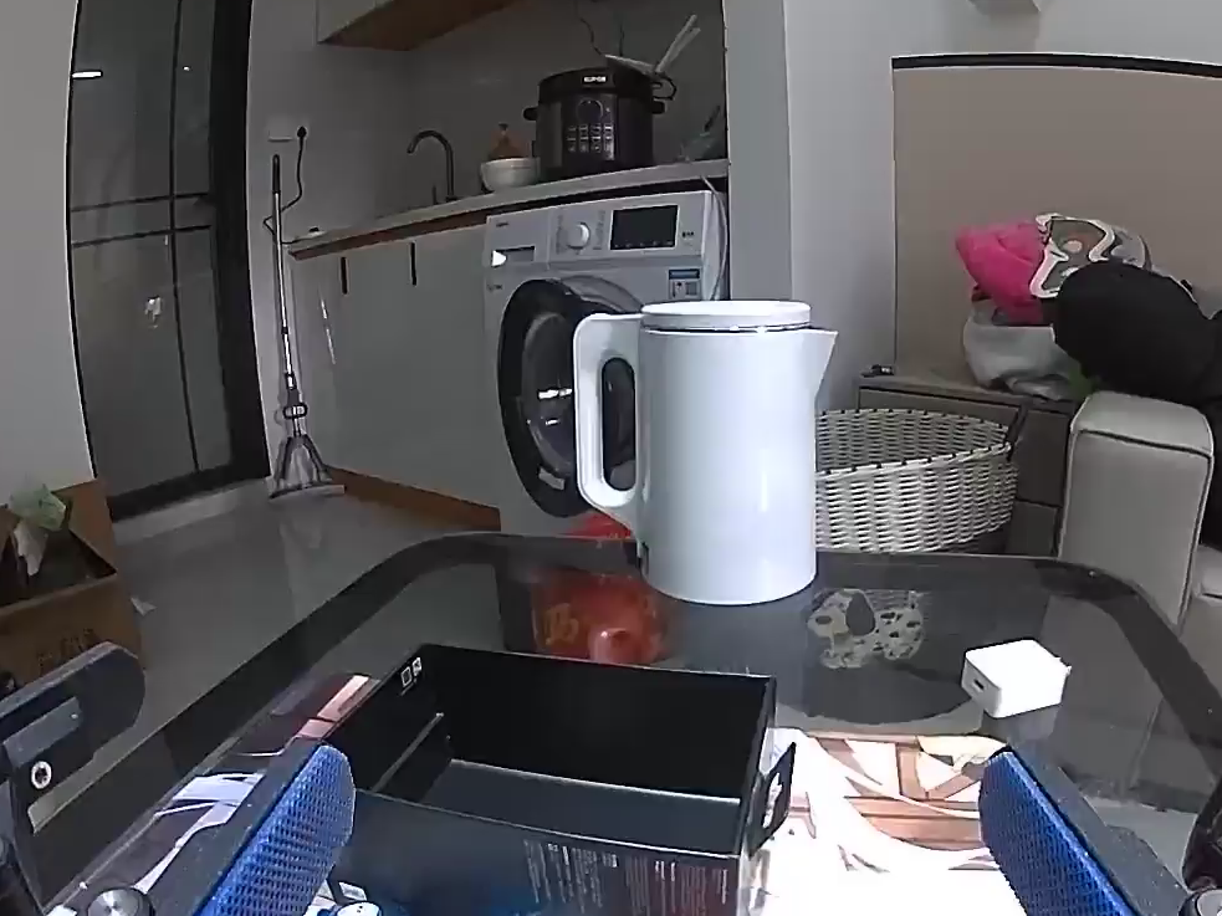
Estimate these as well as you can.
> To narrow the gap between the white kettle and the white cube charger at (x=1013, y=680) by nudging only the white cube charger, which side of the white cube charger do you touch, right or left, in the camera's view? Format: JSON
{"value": "right"}
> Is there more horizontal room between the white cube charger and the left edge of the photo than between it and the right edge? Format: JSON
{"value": "yes"}
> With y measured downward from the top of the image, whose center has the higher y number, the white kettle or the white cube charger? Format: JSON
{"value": "the white cube charger"}
